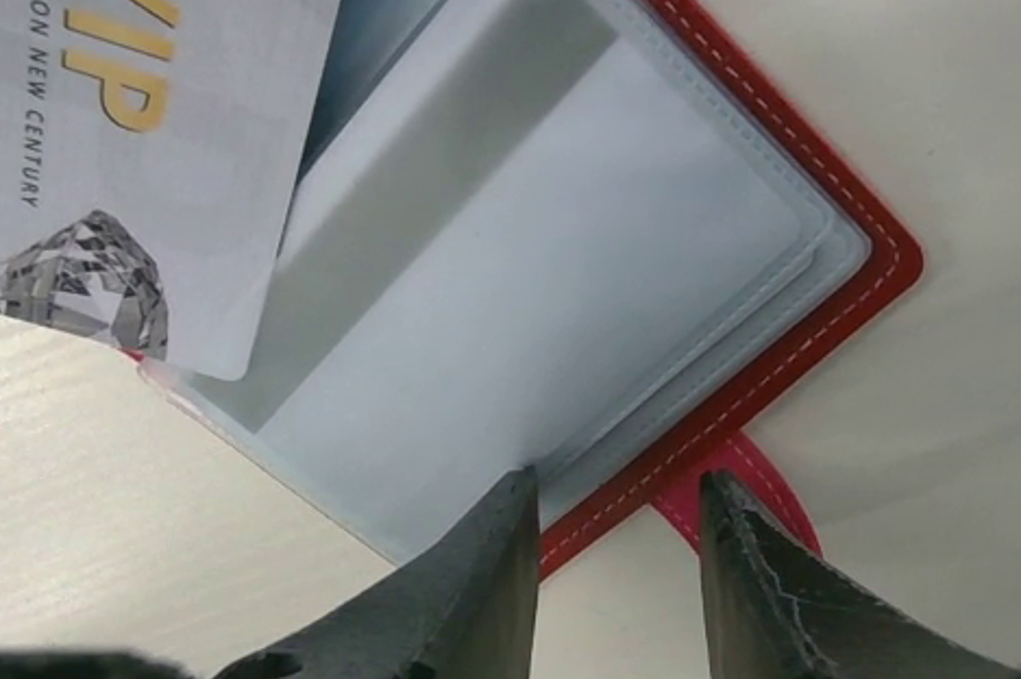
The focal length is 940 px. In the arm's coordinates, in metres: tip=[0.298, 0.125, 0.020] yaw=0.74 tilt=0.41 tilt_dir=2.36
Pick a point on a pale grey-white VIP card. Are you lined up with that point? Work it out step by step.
Pale grey-white VIP card: at (77, 116)
Where the gripper would land: (616, 477)
Offset right in the picture: about -0.075 m
Offset up in the picture: about 0.056 m
Picture right, in the arm's axes = (cos(yaw), sin(yaw)) = (cos(0.74), sin(0.74)) = (0.738, 0.674)
Picture up, in the arm's axes = (-sin(yaw), cos(yaw)) = (-0.674, 0.738)
Move = offset right * picture right + offset up * picture up = -0.075 * (0.738, 0.674) + 0.056 * (-0.674, 0.738) = (-0.093, -0.009) m
New position = tip + move = (0.298, 0.125) + (-0.093, -0.009) = (0.205, 0.116) m
Distance to move = sqrt((-0.093)^2 + (-0.009)^2) = 0.093 m
Lined up (within 0.02 m)? 0.093 >= 0.02, so no
